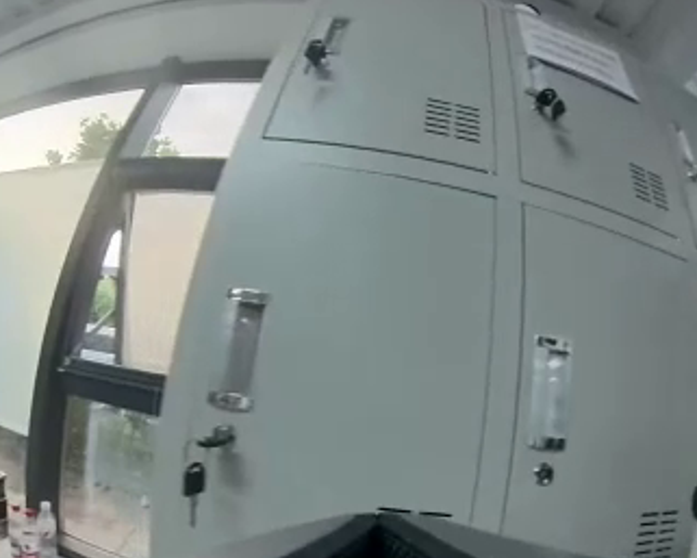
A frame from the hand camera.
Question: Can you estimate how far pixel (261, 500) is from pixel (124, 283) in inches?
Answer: about 45.9 inches

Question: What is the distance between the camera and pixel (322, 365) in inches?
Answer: about 10.7 inches

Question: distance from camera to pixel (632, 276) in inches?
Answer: about 12.0 inches

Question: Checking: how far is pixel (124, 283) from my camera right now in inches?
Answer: about 43.5 inches

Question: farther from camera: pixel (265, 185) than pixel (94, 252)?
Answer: no

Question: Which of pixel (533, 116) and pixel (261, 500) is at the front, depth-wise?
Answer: pixel (261, 500)

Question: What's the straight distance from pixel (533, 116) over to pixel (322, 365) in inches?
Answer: about 16.1 inches

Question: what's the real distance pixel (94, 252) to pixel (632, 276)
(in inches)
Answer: about 60.5 inches

